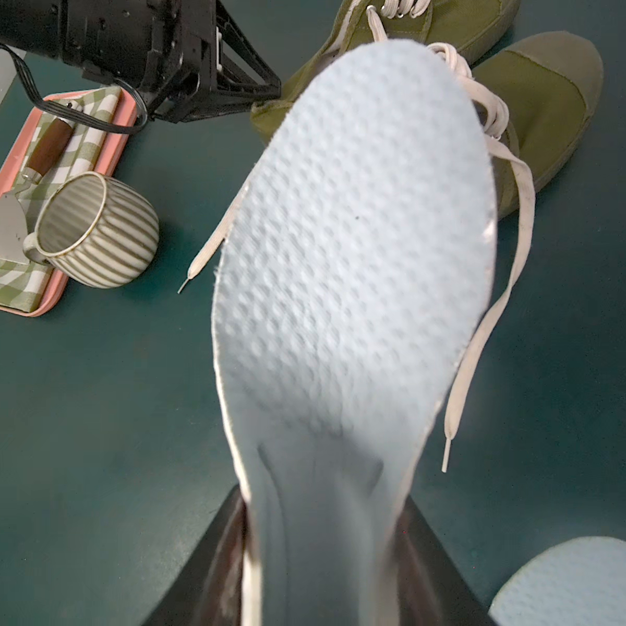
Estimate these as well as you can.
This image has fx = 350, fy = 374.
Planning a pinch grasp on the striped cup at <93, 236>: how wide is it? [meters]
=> My estimate is 0.117 m.
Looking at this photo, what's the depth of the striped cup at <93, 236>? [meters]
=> 0.321 m or so.
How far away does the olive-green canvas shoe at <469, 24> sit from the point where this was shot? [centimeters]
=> 31.4 cm from the camera.
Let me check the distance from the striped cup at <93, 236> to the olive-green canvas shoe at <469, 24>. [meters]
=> About 0.383 m.
